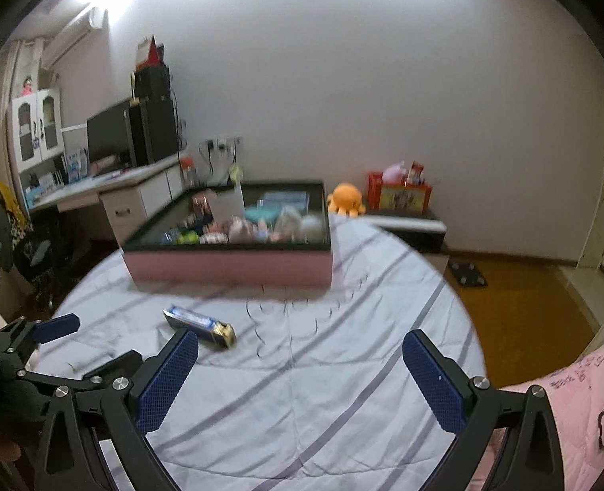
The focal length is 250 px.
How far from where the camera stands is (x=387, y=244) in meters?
0.345

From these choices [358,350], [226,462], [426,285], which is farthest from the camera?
[426,285]

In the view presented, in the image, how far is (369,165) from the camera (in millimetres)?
1314

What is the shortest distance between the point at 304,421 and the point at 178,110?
161.5 centimetres

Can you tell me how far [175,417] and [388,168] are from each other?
1322 mm

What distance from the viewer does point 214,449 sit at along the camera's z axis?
117mm

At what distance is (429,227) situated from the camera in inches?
42.33

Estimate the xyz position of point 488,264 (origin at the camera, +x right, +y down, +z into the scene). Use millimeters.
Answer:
(1411, 113, 1463)

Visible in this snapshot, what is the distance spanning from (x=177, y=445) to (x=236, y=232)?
0.793 ft

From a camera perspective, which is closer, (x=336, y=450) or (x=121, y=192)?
(x=336, y=450)

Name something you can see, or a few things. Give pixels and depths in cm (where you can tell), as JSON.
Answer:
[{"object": "pink quilt", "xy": [574, 399]}, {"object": "orange plush octopus", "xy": [346, 199], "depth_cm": 112.8}, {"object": "desk", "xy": [117, 184], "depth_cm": 88.9}, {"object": "red basket", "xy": [399, 194], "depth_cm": 116.8}]

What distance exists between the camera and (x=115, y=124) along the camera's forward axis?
107.4 cm

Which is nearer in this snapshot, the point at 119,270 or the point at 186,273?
the point at 186,273

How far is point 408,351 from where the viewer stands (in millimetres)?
101

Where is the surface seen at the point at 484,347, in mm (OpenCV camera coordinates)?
(904, 478, 877)

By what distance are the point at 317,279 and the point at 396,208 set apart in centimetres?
108.0

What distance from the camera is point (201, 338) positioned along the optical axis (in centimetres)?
20.8

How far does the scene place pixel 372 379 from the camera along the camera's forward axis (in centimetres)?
16.8
